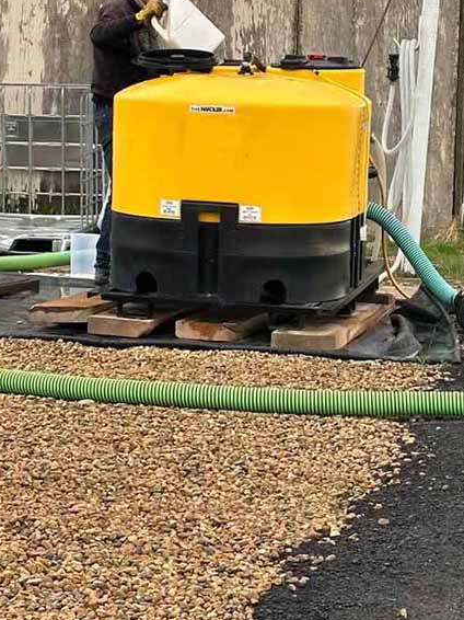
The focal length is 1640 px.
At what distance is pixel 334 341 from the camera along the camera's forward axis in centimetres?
847

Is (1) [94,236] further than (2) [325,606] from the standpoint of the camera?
Yes

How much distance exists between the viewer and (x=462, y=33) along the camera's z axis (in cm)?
1266

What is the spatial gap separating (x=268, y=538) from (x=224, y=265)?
3.23 metres

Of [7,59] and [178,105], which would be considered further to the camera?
[7,59]

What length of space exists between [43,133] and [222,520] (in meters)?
7.79

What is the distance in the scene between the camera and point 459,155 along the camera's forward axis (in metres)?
13.2

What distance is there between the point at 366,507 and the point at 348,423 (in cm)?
119

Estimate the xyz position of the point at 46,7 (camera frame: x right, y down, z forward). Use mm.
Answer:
(-1482, -2418, 13107)

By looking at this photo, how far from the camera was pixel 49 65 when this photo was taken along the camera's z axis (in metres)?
13.1

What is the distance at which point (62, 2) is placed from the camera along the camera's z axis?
1307 centimetres

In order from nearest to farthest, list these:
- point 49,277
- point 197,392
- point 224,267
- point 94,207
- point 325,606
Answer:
1. point 325,606
2. point 197,392
3. point 224,267
4. point 49,277
5. point 94,207

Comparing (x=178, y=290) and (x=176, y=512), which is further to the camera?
(x=178, y=290)

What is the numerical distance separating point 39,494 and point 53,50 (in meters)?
7.84

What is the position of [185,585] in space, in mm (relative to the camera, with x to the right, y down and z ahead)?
(-138, 817, 4896)

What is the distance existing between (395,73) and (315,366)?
12.8ft

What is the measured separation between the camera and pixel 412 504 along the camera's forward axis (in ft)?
19.3

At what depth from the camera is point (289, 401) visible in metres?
7.09

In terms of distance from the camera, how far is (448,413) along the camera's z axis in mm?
7066

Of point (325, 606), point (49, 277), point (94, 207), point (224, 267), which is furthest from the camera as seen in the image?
point (94, 207)

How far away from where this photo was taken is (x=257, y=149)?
8291mm

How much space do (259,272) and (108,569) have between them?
361 centimetres

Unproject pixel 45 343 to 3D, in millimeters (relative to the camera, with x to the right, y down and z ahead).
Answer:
(-975, 174, 8609)
